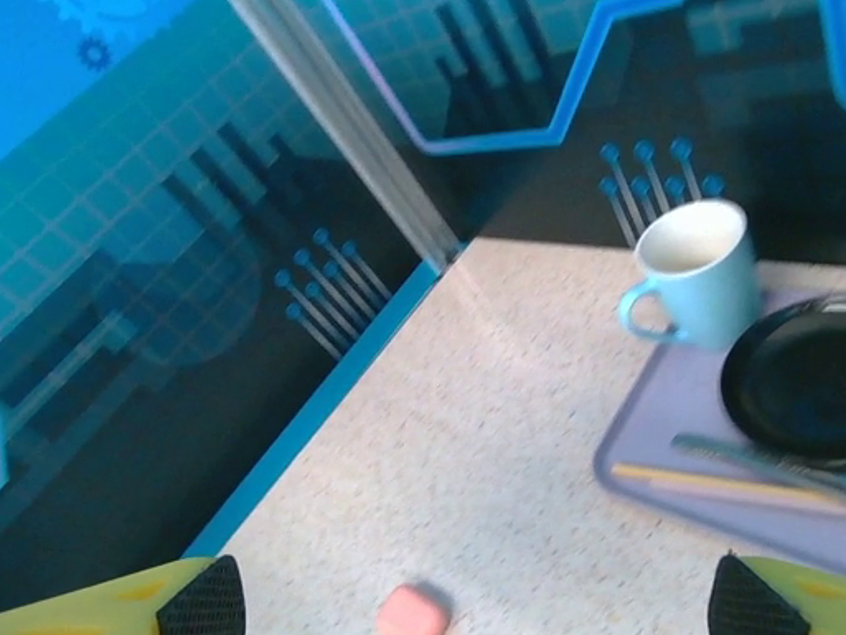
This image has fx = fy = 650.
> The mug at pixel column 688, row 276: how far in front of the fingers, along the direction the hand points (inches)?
Around 14.8 inches
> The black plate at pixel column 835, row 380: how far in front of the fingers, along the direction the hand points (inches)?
Around 13.1 inches
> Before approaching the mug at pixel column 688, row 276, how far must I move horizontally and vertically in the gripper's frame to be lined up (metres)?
Right: 0.159 metres / down: 0.087 metres
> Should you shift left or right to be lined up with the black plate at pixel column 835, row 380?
Right
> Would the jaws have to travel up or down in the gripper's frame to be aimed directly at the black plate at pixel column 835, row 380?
Down
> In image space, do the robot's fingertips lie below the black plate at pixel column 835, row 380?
Yes
